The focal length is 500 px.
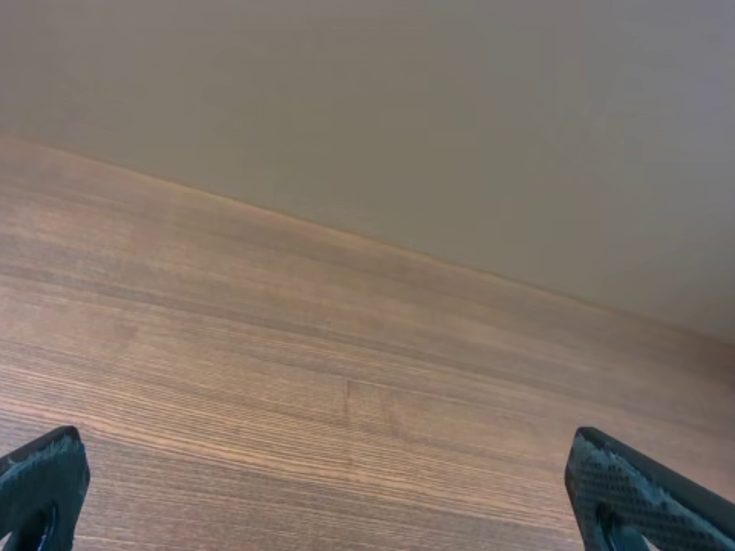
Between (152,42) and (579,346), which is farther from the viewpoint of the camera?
(579,346)

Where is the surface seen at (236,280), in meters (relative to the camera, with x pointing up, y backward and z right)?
(-0.005, -0.449, -0.120)

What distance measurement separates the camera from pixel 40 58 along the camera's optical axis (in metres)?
0.501

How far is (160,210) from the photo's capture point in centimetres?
50.8

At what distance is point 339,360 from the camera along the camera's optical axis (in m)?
0.407

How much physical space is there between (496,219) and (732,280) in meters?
0.359

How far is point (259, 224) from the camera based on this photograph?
0.562 m

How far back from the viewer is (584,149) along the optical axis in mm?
602

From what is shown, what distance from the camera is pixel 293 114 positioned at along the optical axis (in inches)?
21.79

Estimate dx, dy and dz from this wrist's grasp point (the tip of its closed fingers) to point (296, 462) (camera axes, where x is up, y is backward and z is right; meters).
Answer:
(-0.082, -0.209, -0.036)

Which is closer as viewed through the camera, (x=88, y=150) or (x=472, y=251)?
(x=88, y=150)

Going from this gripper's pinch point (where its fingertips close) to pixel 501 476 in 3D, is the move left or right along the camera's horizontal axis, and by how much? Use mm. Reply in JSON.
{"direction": "right", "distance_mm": 103}

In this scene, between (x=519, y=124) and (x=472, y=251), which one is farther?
(x=472, y=251)

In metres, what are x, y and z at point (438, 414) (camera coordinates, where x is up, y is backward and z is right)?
(-0.109, -0.395, 0.055)

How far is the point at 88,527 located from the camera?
226 millimetres

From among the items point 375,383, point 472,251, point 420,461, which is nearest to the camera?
point 420,461

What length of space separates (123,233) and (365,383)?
10.34 inches

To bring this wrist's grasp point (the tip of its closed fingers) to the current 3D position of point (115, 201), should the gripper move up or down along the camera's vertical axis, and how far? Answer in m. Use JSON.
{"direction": "up", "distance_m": 0.110}

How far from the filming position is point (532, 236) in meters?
0.657

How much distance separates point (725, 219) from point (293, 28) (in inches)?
23.10

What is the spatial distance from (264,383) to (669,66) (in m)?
0.546

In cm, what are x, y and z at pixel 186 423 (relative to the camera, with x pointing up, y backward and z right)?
(-9.1, -29.8, -11.2)

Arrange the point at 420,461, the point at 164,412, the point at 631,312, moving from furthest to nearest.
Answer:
1. the point at 631,312
2. the point at 420,461
3. the point at 164,412

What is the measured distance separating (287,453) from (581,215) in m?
0.501

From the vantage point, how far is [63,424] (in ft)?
0.871

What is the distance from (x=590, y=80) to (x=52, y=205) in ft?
1.875

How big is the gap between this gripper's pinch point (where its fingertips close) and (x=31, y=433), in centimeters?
24.0
